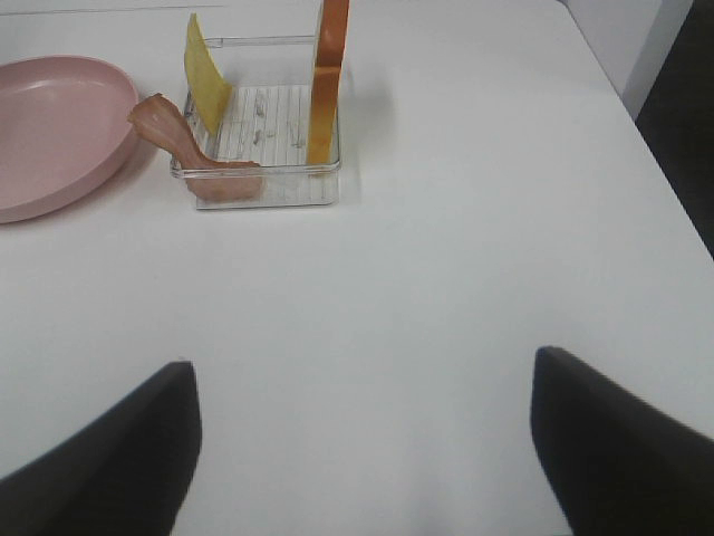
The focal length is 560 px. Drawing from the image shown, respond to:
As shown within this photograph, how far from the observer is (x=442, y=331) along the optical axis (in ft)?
1.279

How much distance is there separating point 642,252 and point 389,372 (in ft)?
0.727

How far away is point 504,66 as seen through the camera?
58.8 centimetres

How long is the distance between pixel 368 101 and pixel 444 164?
0.113m

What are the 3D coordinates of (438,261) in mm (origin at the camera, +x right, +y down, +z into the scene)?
(62, 11, 427)

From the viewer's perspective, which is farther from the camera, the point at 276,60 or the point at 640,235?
the point at 276,60

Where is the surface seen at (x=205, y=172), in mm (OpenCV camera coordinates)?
(-116, -58, 428)

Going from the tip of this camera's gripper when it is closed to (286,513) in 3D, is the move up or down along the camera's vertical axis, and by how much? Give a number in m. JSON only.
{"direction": "down", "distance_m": 0.118}

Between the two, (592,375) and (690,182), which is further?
(690,182)

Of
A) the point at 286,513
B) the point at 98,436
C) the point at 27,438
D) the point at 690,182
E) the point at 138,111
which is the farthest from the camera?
the point at 690,182

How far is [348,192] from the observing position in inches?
18.68

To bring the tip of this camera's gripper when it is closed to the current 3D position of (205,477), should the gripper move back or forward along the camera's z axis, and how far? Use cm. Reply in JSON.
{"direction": "forward", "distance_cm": 20.9}

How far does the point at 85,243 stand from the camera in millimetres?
441

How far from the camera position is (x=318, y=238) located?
0.443m

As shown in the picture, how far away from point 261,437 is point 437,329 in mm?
137

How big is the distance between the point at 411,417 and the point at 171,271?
20.8cm

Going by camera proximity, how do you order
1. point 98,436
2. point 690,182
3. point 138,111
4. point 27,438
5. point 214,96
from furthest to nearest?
point 690,182 > point 214,96 > point 138,111 > point 27,438 > point 98,436

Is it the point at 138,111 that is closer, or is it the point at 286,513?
the point at 286,513

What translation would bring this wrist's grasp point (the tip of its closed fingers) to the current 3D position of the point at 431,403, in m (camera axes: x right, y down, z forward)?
(0.047, 0.068, 0.236)

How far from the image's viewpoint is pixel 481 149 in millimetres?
508

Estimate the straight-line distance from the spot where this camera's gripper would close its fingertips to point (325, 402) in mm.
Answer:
247

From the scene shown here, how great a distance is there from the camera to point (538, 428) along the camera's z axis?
0.384 feet

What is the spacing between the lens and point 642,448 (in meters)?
0.080

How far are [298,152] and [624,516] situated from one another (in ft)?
1.474

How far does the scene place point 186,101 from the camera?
0.483 metres

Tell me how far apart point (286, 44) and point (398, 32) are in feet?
0.491

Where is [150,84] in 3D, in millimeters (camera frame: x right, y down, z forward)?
(-211, -166, 570)
